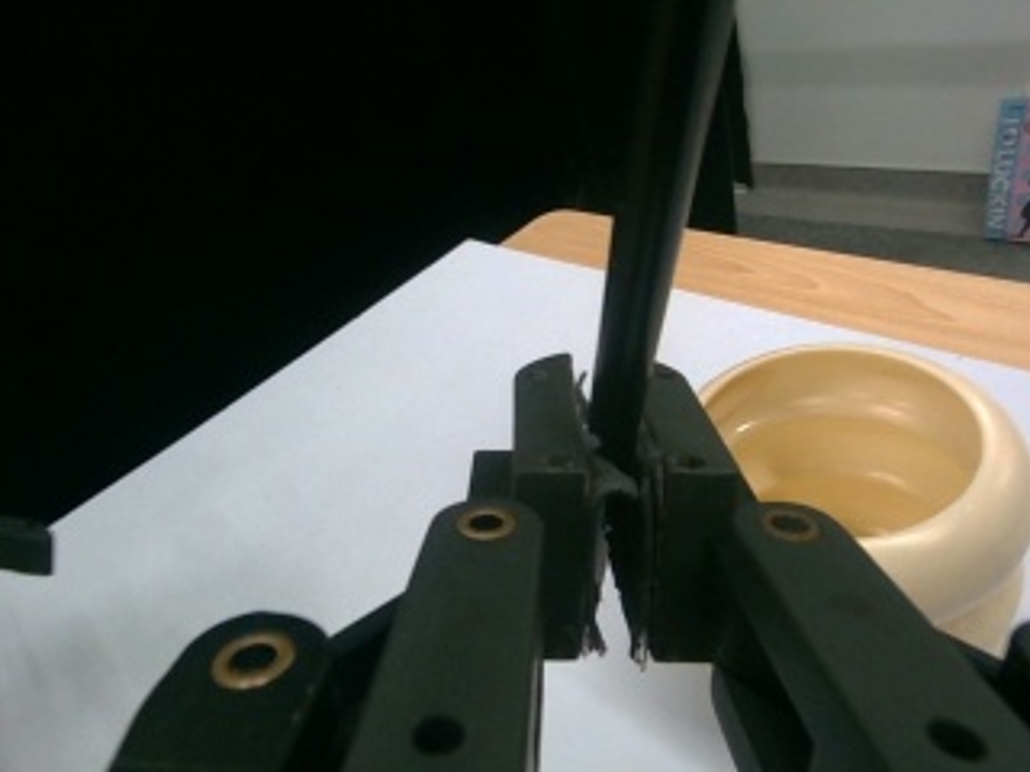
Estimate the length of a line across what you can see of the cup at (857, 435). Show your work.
Physical size ≈ 9.0 cm
Opposite edges: (755, 362), (1022, 553)
Size in pixels = √((1022 - 755)² + (553 - 362)²) = 328 px
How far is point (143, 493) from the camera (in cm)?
45.0
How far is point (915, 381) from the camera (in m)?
0.214
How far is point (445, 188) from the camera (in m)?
1.074
